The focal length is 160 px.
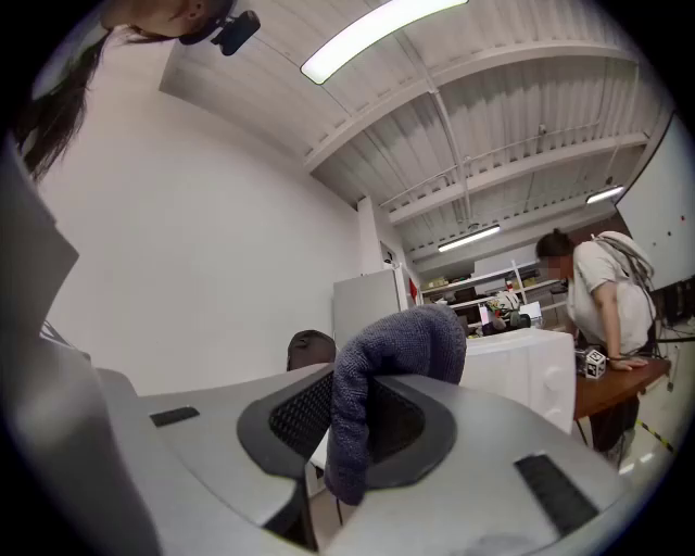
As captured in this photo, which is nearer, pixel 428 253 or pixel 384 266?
pixel 384 266

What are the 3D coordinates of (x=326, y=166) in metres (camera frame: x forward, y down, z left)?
(1.716, -1.350, 0.288)

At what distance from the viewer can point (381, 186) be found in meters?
2.04

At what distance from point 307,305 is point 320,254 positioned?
19.01 inches

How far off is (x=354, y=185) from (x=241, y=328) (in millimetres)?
2064

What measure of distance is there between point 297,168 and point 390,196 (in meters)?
1.37

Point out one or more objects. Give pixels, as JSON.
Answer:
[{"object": "dark blue knitted cloth", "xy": [397, 348]}]

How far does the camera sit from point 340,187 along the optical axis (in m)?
2.02

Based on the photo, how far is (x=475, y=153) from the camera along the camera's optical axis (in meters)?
1.43

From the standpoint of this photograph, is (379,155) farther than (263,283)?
Yes

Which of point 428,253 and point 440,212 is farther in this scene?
point 428,253

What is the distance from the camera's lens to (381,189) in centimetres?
209.2

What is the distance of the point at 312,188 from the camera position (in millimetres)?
1564

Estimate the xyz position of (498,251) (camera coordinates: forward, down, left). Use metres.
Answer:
(2.949, -0.648, -3.383)

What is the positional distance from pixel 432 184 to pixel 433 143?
63.5cm

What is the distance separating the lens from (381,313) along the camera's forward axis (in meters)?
1.04

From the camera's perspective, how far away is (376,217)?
82.49 inches

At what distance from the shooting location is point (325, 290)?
52.68 inches
